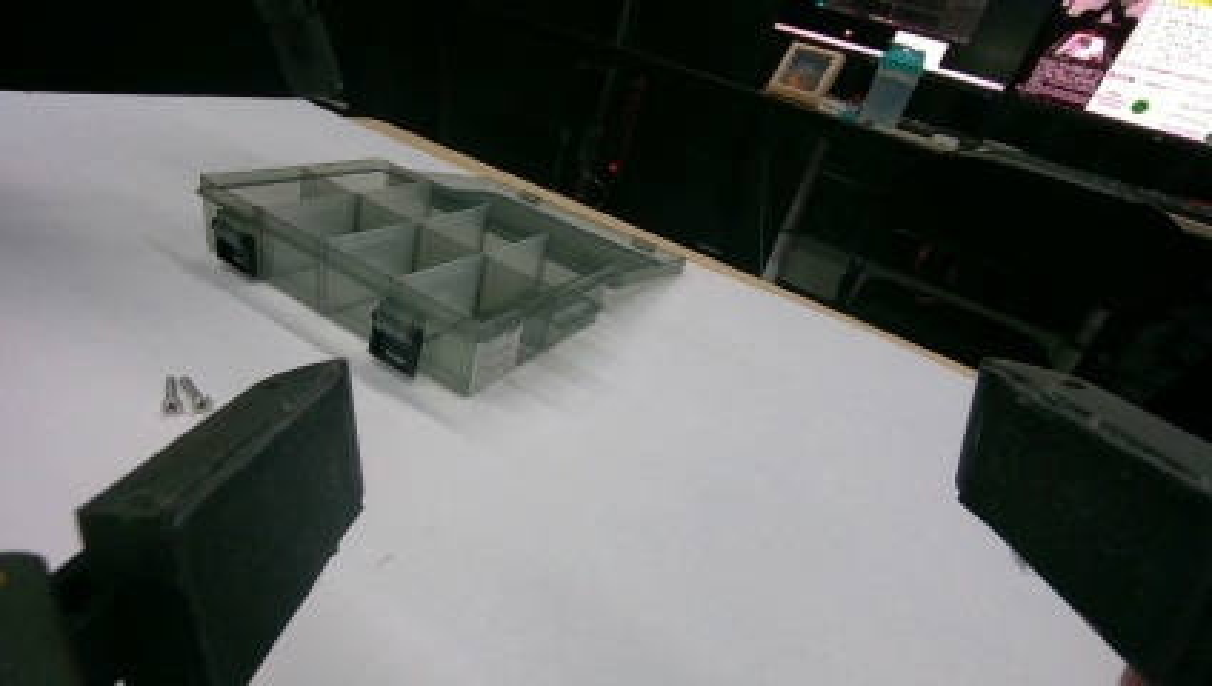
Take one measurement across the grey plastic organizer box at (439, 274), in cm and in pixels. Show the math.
Physical span: about 21.4 cm
Edges: (201, 187), (582, 326)
Apparent span = sqrt((582 - 201)^2 + (326 - 187)^2) = 406 px
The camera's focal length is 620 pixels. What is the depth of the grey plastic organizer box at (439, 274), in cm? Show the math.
Depth = focal length * physical span / apparent span = 620 * 21.4 / 406 = 32.7 cm
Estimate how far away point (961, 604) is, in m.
0.248
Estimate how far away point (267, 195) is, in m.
0.360
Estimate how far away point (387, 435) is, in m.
0.249
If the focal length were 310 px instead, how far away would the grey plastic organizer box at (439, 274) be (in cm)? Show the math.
Depth = focal length * physical span / apparent span = 310 * 21.4 / 406 = 16.3 cm
